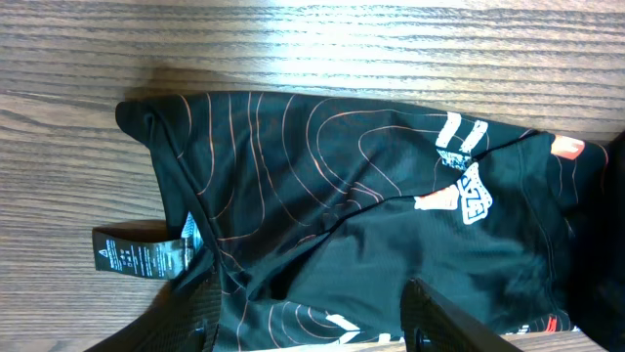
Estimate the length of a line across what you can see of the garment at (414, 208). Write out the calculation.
Real size ≈ 29.1 cm
Opposite edges: (167, 225), (590, 197)
Size in pixels = sqrt((590 - 167)^2 + (225 - 197)^2) = 424 px
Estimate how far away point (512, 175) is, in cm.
21.0
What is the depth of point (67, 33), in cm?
14.3
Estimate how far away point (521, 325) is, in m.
0.253
